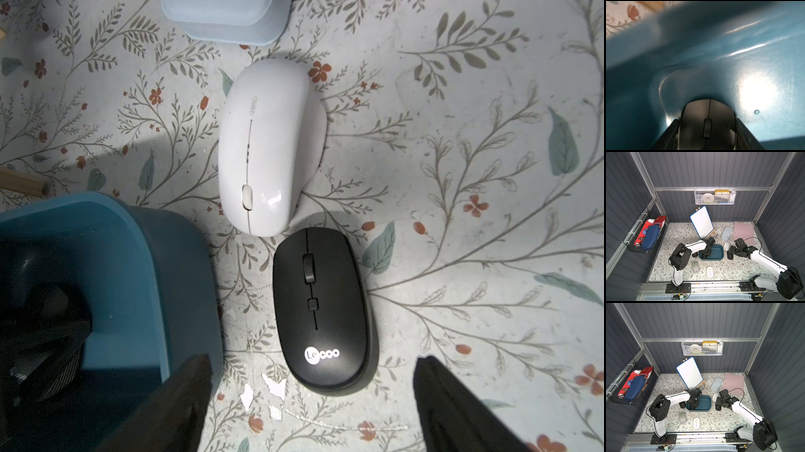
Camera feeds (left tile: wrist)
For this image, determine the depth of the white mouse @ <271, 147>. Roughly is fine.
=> approximately 6 in
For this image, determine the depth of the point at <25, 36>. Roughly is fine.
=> approximately 11 in
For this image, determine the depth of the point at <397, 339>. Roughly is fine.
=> approximately 7 in
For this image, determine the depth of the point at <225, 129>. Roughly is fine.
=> approximately 7 in
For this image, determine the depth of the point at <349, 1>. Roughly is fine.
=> approximately 7 in
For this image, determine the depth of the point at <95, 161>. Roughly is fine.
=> approximately 10 in
